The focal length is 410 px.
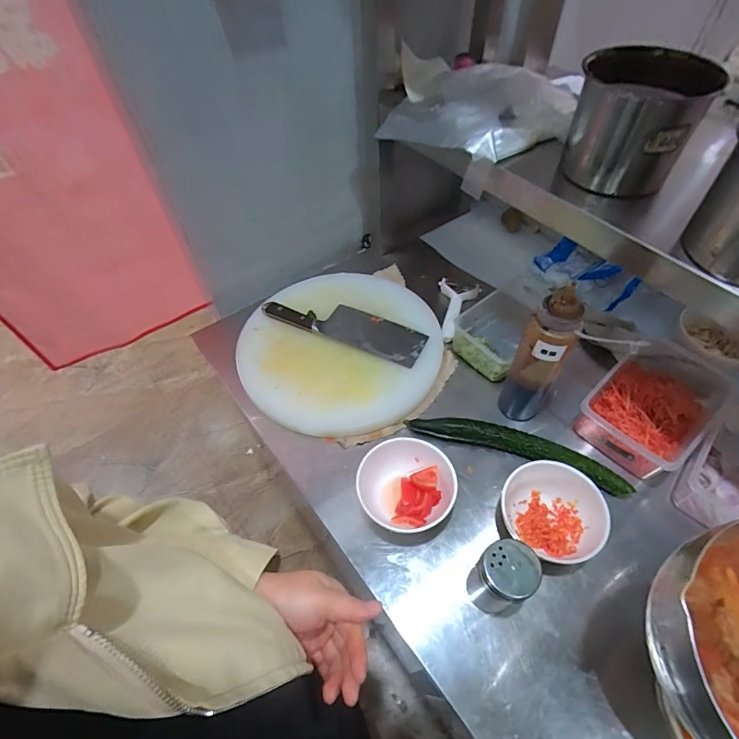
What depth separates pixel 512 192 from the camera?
0.618 m

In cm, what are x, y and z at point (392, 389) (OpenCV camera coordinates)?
(4.1, 3.8, 69.9)

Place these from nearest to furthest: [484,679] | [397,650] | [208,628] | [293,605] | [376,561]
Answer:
[208,628]
[293,605]
[484,679]
[376,561]
[397,650]

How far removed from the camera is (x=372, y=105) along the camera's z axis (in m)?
0.841

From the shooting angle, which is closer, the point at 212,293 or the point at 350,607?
the point at 350,607

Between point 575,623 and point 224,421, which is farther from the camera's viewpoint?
point 224,421

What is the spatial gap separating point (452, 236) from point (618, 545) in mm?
748

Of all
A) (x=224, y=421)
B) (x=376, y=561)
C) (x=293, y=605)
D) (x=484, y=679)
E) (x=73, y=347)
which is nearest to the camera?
(x=293, y=605)

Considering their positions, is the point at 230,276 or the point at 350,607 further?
the point at 230,276

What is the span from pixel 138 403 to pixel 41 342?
1.015m

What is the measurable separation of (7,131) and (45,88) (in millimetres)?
82

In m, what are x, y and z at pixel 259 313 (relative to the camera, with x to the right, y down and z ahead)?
(-0.209, -0.102, 0.815)

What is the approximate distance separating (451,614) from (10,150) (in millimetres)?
922

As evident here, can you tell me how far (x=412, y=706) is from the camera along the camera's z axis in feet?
3.416

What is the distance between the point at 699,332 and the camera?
2.502 ft

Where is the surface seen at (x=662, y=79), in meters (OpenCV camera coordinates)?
(0.372, -0.362, 0.554)

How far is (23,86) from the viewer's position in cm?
64.4

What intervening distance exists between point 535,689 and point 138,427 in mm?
1758

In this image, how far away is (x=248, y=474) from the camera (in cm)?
153.5

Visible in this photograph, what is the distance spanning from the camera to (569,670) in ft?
1.492

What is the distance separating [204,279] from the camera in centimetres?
95.8

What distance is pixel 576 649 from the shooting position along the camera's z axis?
470mm

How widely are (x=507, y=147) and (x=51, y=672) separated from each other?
2.291ft
